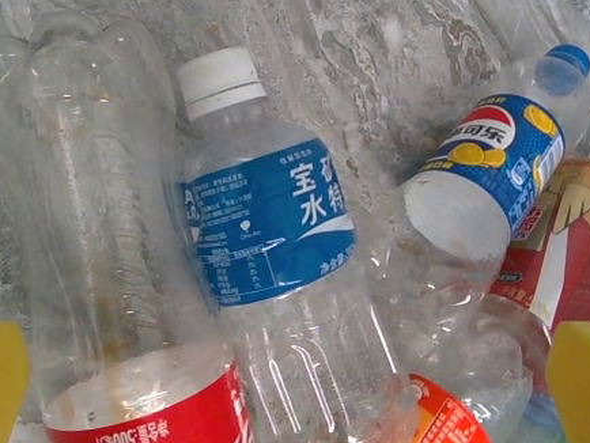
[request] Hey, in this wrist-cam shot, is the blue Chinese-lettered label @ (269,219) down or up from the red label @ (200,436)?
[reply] up
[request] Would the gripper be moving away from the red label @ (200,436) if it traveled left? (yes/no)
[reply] no
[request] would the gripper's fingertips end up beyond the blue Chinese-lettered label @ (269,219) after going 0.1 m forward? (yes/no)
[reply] yes
